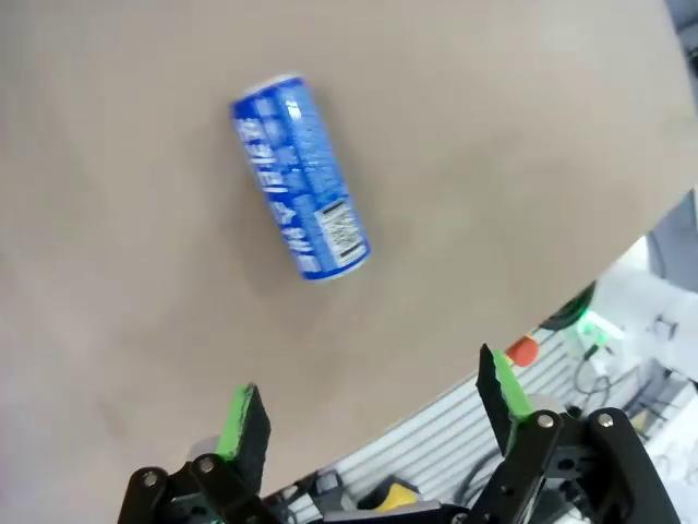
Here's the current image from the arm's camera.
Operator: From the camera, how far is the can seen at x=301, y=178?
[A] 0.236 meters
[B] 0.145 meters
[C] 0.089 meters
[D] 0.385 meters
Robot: A
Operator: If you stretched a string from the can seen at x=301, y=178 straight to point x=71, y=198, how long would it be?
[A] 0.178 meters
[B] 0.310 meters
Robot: A
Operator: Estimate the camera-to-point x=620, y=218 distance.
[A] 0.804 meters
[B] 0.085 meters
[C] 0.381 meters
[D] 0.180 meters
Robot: C
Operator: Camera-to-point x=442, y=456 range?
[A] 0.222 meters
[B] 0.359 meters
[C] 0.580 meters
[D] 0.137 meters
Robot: C
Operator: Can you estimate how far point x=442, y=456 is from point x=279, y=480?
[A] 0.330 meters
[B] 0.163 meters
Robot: A
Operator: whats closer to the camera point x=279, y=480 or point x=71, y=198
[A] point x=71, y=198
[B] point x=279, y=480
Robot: A
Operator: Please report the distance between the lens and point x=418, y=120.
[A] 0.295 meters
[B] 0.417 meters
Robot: A
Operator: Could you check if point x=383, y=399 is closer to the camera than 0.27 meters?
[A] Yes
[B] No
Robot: B
